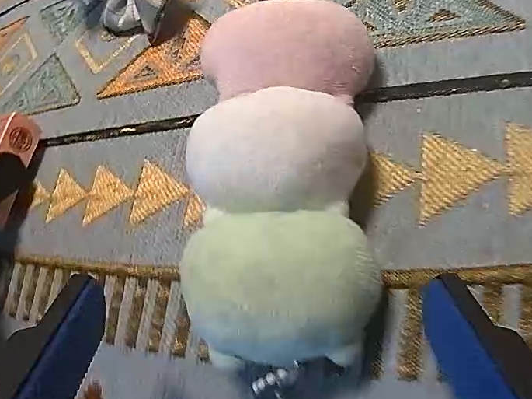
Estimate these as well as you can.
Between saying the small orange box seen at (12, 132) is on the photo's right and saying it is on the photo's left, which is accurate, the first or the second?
The second
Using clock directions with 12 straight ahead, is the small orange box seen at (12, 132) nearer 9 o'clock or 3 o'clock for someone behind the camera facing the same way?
9 o'clock
